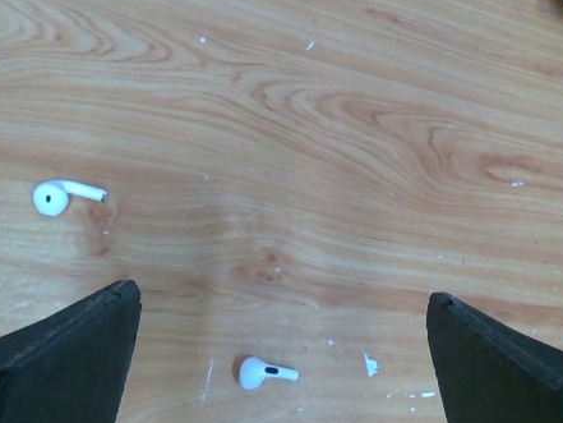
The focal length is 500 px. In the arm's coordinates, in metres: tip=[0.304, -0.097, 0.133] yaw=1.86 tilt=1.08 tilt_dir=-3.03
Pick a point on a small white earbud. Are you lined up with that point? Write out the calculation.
Small white earbud: at (255, 371)
Going straight down, the gripper lands at: (212, 311)
Gap right in the image: about 0.022 m
Gap up in the image: about -0.031 m
Image right, in the arm's axes = (cos(yaw), sin(yaw)) = (cos(1.86), sin(1.86)) = (-0.285, 0.958)
Image up, in the arm's axes = (-sin(yaw), cos(yaw)) = (-0.958, -0.285)
Move = gap right * image right + gap up * image up = 0.022 * (-0.285, 0.958) + (-0.031) * (-0.958, -0.285) = (0.023, 0.030) m
New position = tip + move = (0.304, -0.097) + (0.023, 0.030) = (0.327, -0.067) m
Distance to move = sqrt(0.023^2 + 0.030^2) = 0.038 m
Lined up (within 0.02 m)? 0.038 >= 0.02, so no
